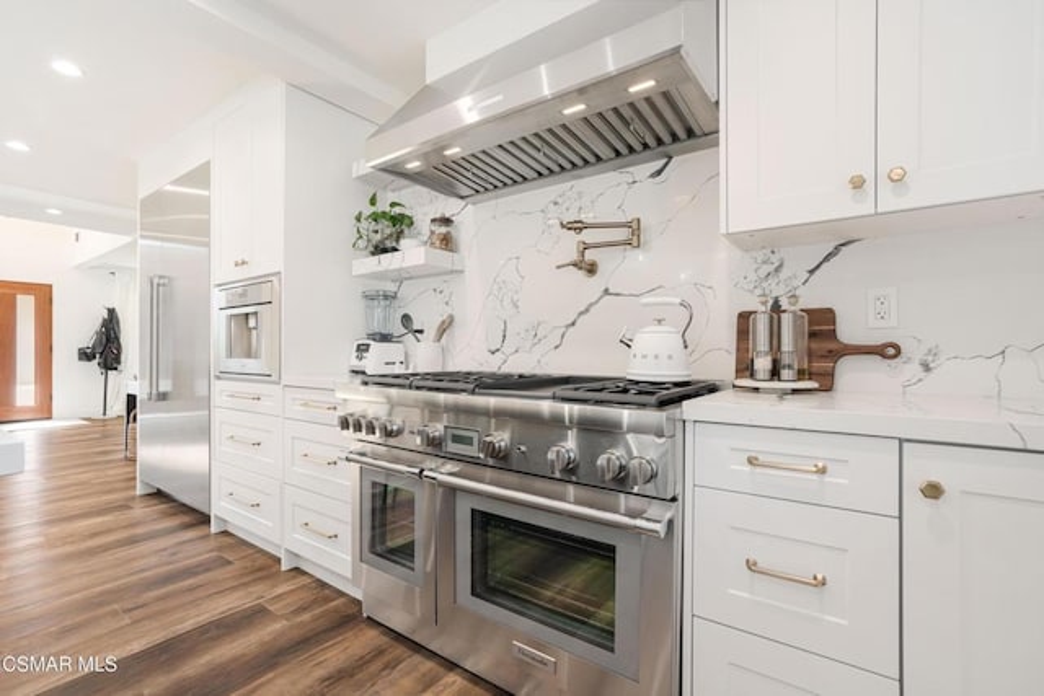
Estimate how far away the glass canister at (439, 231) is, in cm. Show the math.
Endpoints: (442, 215), (442, 250)
Physical size ≈ 18.1 cm
Size in pixels = 250 - 215 = 35 px
Focal length ≈ 480 px
Depth = focal length * physical size / size in pixels = 480 * 18.1 / 35 = 248.2 cm
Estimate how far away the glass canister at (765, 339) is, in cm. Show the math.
Endpoints: (764, 297), (764, 381)
Physical size ≈ 26.3 cm
Size in pixels = 381 - 297 = 84 px
Depth = focal length * physical size / size in pixels = 480 * 26.3 / 84 = 150.3 cm
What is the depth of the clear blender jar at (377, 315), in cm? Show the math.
Endpoints: (379, 289), (379, 341)
Physical size ≈ 29.9 cm
Size in pixels = 341 - 289 = 52 px
Depth = focal length * physical size / size in pixels = 480 * 29.9 / 52 = 276.0 cm
